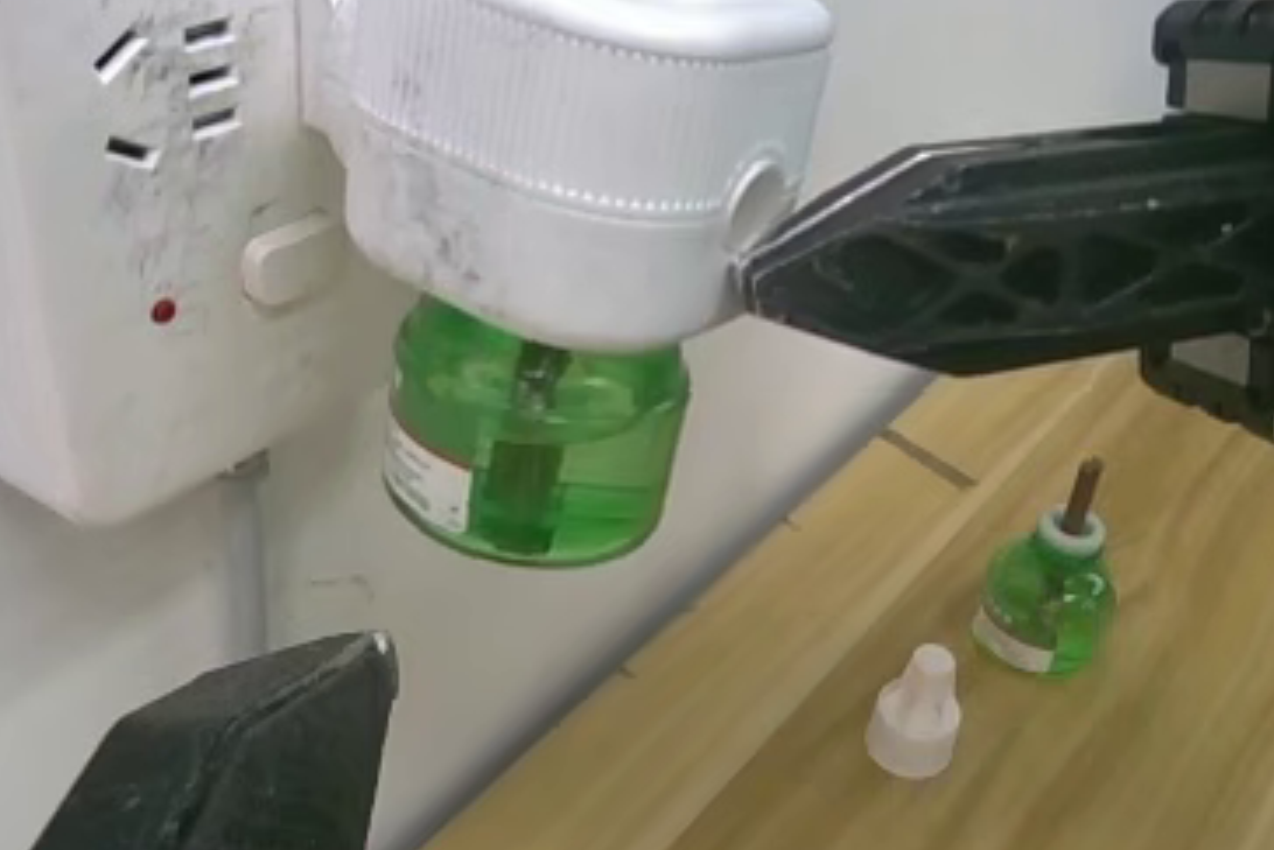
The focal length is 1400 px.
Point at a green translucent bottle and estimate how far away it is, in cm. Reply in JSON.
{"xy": [533, 452], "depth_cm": 18.6}
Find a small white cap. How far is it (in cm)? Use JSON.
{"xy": [915, 715], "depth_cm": 41.2}
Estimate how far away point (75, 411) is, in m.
0.19
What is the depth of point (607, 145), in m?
0.15
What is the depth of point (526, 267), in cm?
16.4
